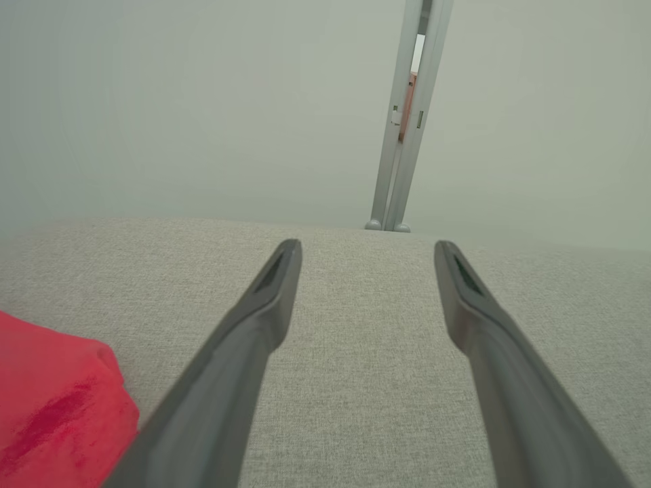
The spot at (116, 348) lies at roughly 25 centimeters from the camera.
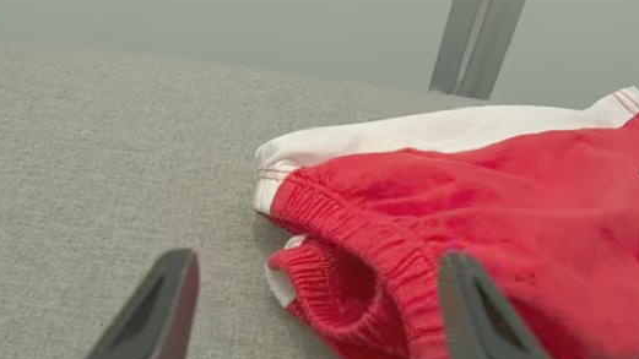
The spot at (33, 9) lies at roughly 71 centimeters from the camera.
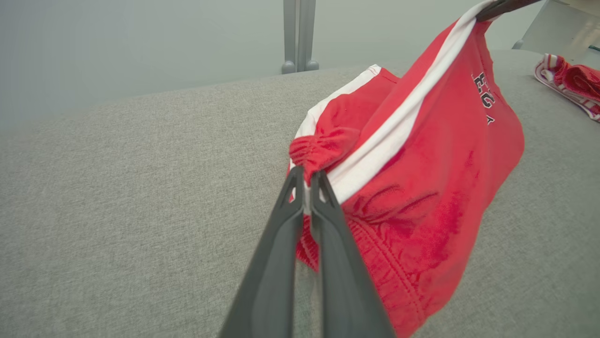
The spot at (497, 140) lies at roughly 23 centimeters from the camera.
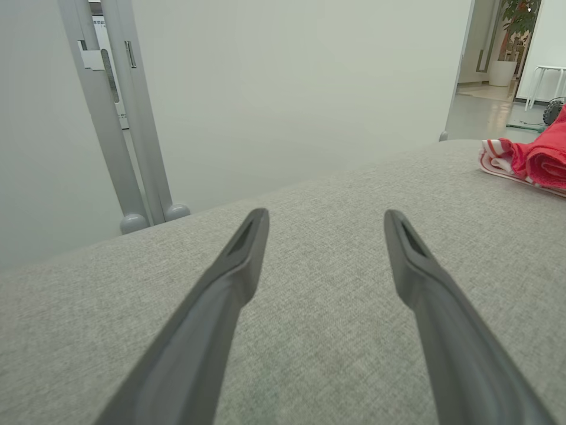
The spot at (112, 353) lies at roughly 13 centimeters from the camera.
